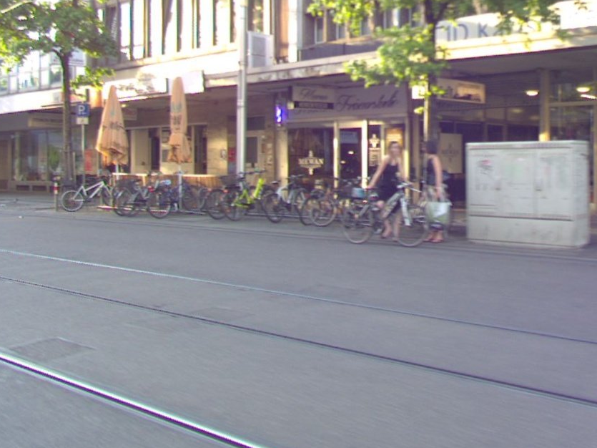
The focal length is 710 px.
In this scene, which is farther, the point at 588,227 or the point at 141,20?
the point at 141,20

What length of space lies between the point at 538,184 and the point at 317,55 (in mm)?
11139

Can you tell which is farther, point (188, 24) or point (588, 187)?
point (188, 24)

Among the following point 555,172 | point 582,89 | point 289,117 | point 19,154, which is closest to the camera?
point 555,172

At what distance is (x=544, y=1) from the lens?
13.2 m

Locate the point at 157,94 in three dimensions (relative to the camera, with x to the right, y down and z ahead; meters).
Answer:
(-4.11, -3.77, 22.16)

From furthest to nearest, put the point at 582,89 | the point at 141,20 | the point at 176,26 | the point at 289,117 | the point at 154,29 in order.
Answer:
the point at 141,20 → the point at 154,29 → the point at 176,26 → the point at 289,117 → the point at 582,89

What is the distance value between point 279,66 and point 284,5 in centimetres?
183

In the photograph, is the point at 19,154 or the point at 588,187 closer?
the point at 588,187

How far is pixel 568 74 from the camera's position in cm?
1577

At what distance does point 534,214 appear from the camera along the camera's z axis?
10.8 meters

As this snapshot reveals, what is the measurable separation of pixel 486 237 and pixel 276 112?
12.0 meters

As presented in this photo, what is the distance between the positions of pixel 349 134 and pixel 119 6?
11440mm

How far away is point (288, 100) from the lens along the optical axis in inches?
760

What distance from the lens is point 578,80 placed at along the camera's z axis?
58.0 ft

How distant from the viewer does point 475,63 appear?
1486 cm

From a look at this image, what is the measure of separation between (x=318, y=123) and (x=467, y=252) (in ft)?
36.9

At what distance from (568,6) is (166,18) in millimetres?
17146

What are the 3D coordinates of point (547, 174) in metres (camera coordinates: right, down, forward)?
(3.85, -0.71, 10.61)

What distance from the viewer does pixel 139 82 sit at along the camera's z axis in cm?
2796

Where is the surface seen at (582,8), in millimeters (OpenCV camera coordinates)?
(5665, -4188, 13322)

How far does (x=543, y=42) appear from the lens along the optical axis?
42.5 feet

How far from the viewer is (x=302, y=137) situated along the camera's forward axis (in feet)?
74.1
